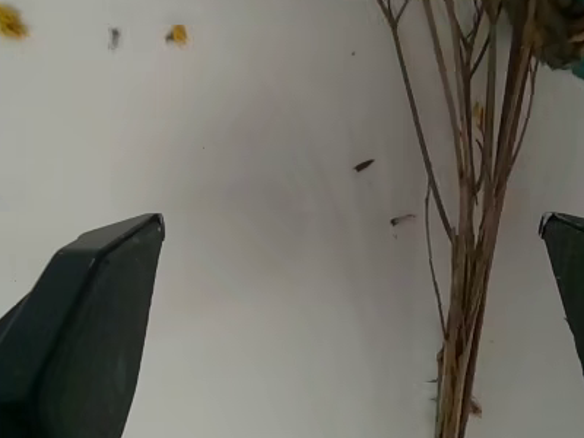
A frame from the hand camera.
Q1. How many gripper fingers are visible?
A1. two

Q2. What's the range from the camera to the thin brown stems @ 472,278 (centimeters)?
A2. 15.8 cm

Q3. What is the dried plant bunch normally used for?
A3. decoration

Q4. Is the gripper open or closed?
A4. open

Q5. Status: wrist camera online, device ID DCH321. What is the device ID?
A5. DCH321

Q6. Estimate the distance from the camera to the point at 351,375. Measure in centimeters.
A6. 16.5 cm

